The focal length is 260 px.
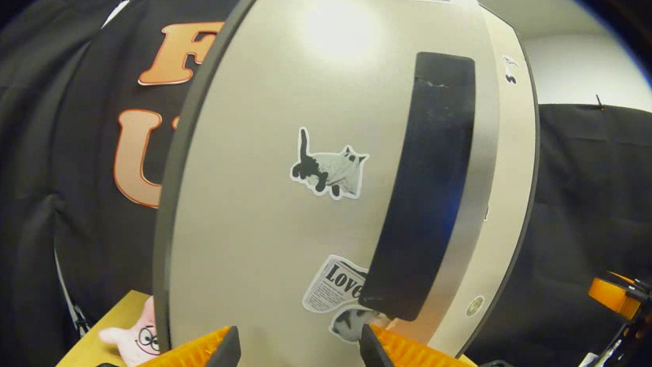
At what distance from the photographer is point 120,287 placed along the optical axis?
0.524m

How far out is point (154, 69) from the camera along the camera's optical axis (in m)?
0.537

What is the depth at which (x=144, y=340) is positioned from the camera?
263mm

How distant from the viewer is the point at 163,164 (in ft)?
1.829

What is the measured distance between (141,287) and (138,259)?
10.9 centimetres

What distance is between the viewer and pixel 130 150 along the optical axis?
530mm

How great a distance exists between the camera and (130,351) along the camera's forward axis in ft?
0.783

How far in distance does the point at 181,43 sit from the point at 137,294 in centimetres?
88.8

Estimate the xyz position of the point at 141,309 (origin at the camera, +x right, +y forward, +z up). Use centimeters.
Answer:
(-50.9, 47.3, -38.8)

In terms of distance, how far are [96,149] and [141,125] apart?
178mm

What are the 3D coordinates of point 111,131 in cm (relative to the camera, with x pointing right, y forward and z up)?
(-60.0, 50.8, 19.4)

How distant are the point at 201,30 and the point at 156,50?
15.5 cm

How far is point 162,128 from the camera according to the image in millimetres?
553

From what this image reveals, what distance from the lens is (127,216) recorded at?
53.3cm

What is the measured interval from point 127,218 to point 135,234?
57 mm

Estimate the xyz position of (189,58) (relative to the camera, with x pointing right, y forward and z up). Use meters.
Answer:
(-0.377, 0.564, 0.425)

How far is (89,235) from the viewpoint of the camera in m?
0.487

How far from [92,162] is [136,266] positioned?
0.380 metres
